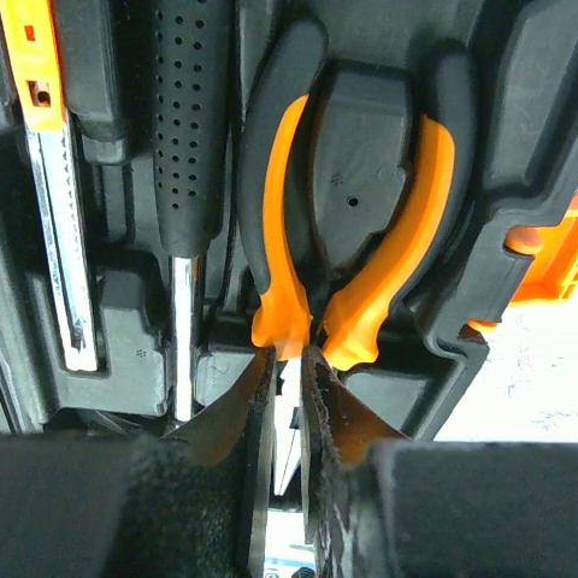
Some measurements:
Operator: Along the approach direction, how far must the gripper still advance to reach the black tool case at (553, 60)?
Robot: 21 millimetres
Operator: Along the approach direction, how far must the gripper still advance to reach the pliers at (358, 310)?
Robot: 8 millimetres
Operator: am I lined up on the pliers at (358, 310) to within 10 millimetres
Robot: No
Operator: Align with the black tool case at (553, 60): left or right?
Robot: Right
